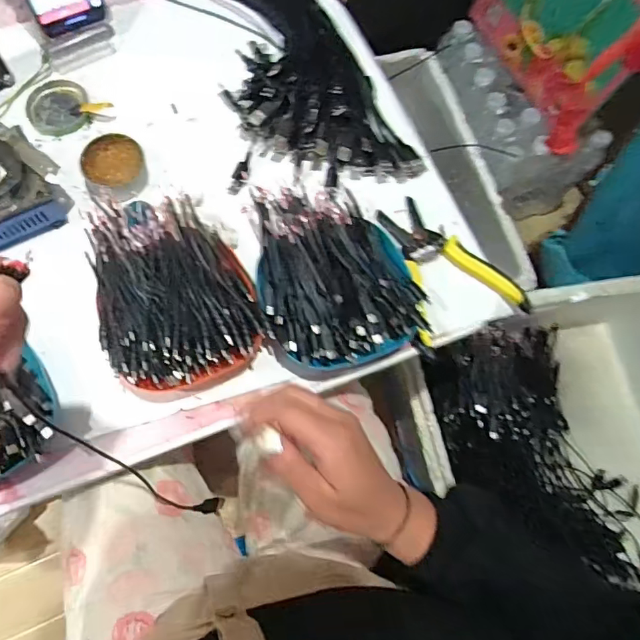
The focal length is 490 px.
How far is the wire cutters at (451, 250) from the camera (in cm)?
48.1
